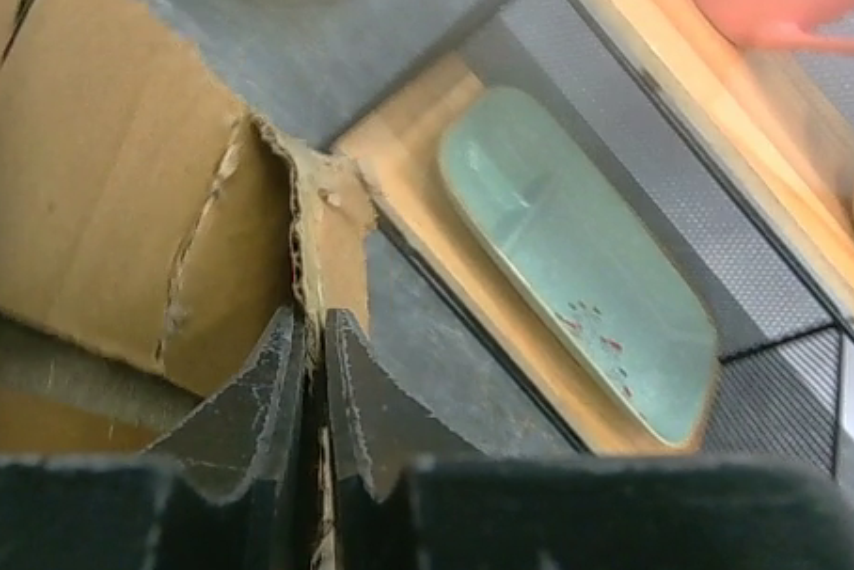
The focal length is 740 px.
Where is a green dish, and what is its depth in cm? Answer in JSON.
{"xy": [561, 232], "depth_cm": 44.7}
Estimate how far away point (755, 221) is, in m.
0.295
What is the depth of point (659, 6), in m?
0.314
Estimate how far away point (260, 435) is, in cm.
8.6
